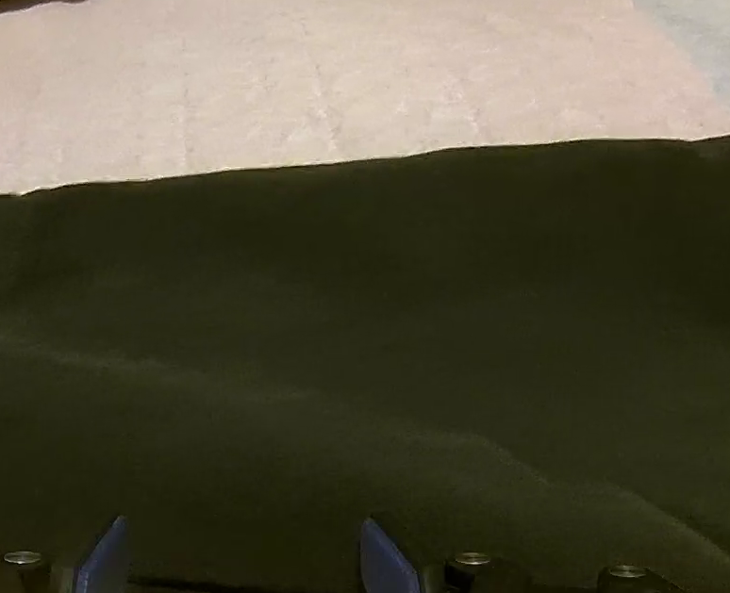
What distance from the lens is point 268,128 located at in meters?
0.32

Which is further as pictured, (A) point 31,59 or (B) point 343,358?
(A) point 31,59

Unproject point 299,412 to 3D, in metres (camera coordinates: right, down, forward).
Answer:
(-0.020, 0.036, 0.210)

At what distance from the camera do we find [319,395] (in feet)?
0.71

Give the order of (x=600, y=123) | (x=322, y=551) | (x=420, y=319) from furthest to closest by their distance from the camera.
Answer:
(x=600, y=123) > (x=420, y=319) > (x=322, y=551)

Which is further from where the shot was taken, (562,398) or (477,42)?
(477,42)

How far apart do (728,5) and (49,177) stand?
18.81 inches

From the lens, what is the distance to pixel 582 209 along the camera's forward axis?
26.5 centimetres

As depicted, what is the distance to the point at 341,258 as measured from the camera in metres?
0.26

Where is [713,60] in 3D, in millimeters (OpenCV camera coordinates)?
(226, -150, 383)

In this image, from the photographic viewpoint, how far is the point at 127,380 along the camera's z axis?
214mm

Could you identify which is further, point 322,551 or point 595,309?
point 595,309

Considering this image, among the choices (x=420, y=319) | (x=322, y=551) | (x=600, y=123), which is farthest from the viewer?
(x=600, y=123)

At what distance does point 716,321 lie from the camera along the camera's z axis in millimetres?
244

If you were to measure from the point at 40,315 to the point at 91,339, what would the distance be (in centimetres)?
2.7

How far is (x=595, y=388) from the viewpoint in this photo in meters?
0.23

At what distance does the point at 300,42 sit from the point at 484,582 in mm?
336

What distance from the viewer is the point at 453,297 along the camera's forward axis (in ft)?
0.81

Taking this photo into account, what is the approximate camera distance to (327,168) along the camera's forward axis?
0.917 ft

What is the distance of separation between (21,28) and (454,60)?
278 mm

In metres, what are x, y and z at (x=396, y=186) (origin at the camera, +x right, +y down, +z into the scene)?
(0.013, -0.044, 0.275)

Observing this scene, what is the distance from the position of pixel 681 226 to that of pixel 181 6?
318 mm

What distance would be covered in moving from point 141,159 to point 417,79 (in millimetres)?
145
